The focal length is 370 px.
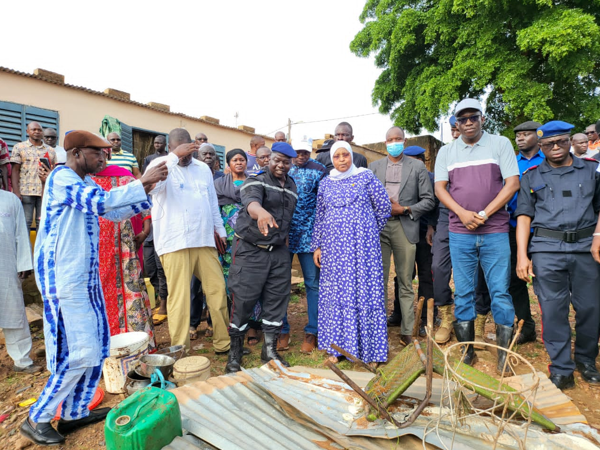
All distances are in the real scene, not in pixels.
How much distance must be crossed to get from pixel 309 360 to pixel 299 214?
63.9 inches

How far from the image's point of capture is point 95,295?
2.66m

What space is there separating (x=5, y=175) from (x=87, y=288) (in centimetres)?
427

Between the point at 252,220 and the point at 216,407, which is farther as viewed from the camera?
the point at 252,220

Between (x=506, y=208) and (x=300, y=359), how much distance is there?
260 cm

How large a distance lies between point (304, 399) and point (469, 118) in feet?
9.38

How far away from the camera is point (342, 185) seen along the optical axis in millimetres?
3816

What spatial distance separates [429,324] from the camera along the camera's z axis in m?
1.70

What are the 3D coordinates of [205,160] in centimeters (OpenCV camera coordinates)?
(-137, -93, 537)

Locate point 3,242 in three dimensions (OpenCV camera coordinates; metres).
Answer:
(-2.97, 0.18, 3.71)

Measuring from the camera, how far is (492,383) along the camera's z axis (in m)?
1.99

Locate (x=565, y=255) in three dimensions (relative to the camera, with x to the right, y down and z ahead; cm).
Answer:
(226, 26, 315)

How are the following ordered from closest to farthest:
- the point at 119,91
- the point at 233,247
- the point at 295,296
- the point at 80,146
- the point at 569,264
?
the point at 80,146
the point at 569,264
the point at 233,247
the point at 295,296
the point at 119,91

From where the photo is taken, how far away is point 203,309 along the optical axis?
5.22 metres

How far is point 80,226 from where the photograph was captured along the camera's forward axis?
259 cm

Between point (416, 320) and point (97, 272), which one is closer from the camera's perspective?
point (416, 320)

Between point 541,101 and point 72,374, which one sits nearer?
point 72,374

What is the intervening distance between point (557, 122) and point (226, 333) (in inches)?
150

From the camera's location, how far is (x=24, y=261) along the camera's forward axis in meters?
3.84

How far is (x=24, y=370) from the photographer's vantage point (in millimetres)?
3769

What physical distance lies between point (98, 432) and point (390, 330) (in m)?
3.47

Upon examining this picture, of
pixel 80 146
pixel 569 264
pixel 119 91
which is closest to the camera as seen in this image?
pixel 80 146

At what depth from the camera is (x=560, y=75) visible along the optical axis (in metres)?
11.7
